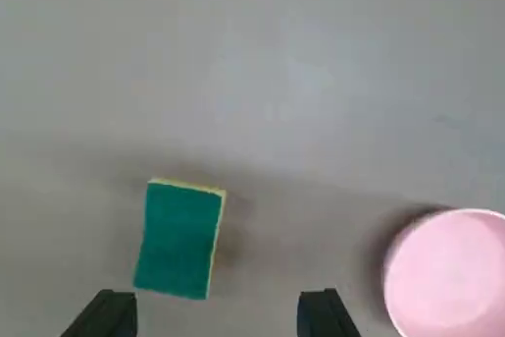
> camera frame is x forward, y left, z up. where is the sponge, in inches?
(13.4, 2.1, -1.2)
